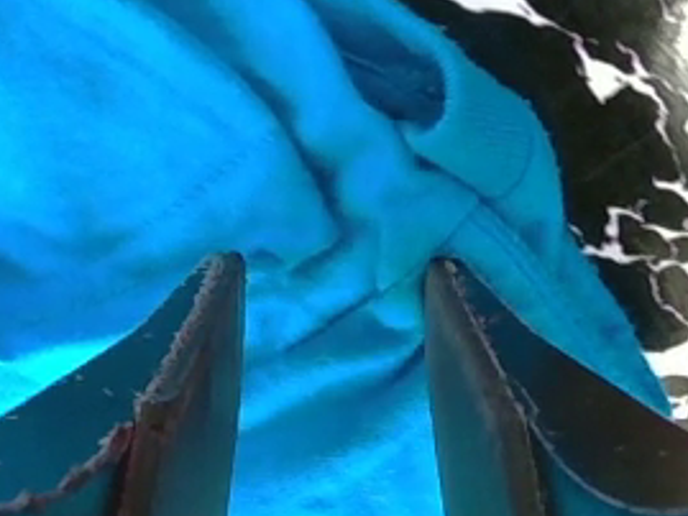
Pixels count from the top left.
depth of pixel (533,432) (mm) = 85
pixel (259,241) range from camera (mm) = 156
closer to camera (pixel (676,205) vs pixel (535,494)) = pixel (535,494)
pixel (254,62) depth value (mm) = 146
